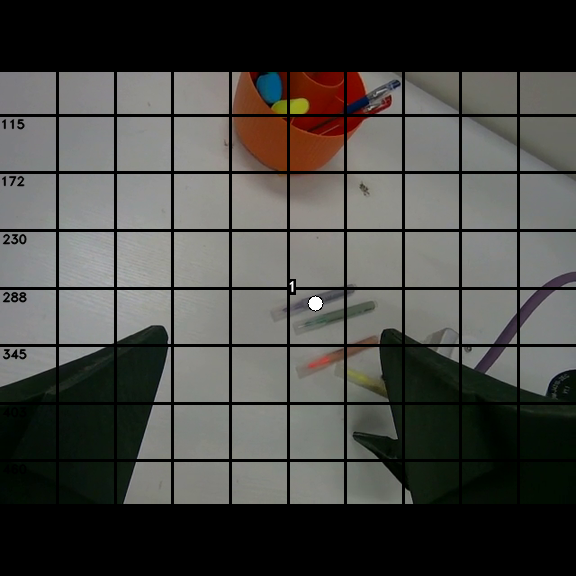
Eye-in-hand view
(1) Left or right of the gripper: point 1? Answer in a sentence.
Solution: Pretty sure it's right.
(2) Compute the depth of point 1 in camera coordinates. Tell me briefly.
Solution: Around 416 millimeters.
